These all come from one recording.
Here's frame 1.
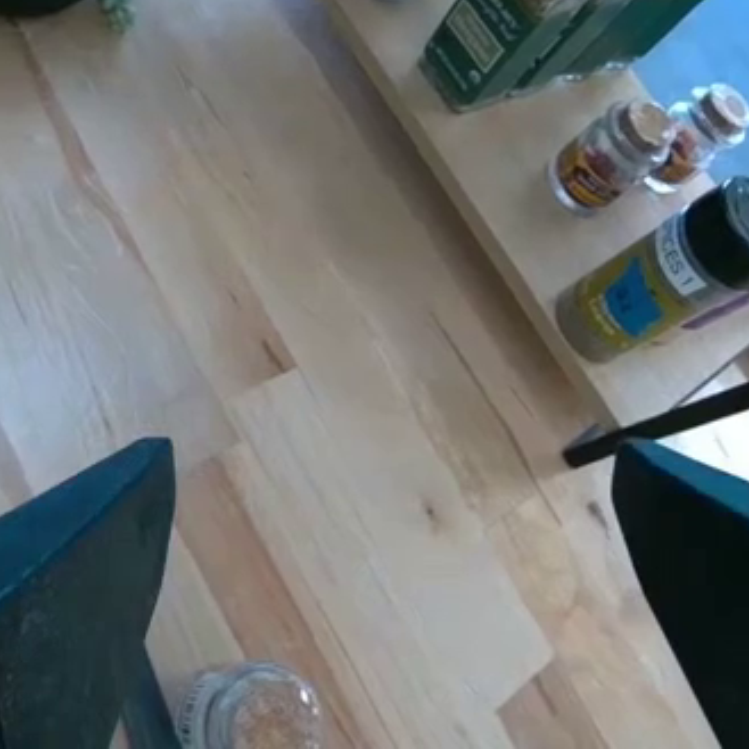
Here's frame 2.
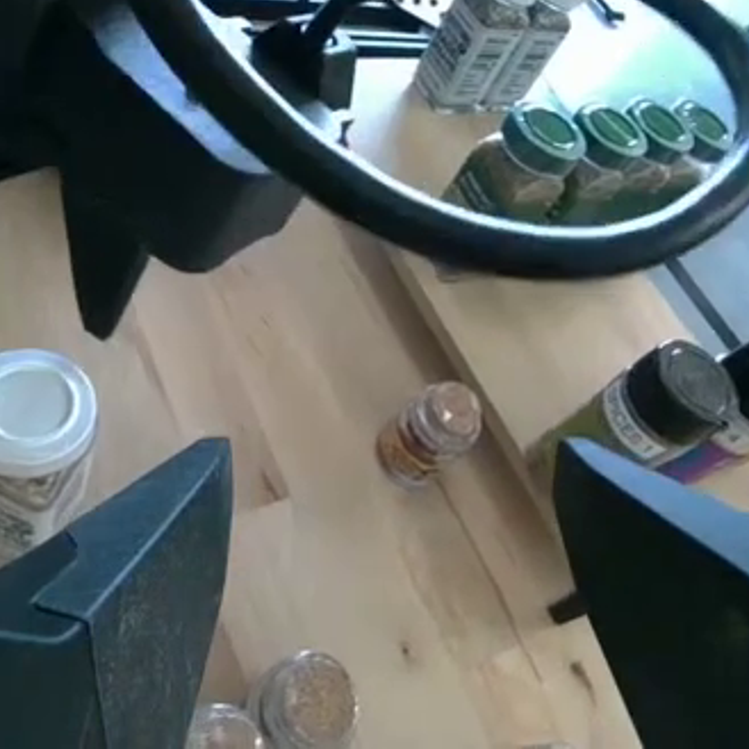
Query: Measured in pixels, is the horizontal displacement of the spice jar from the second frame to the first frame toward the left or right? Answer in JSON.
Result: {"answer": "right"}
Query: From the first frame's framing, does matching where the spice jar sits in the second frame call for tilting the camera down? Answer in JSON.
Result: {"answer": "no"}
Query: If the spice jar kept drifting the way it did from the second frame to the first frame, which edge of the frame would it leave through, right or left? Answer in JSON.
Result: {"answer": "right"}
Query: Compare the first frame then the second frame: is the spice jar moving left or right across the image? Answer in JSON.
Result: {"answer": "left"}
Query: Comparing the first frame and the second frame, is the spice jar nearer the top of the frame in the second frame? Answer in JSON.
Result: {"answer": "no"}
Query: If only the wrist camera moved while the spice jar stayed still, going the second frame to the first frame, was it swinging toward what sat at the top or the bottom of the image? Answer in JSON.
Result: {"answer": "the bottom"}
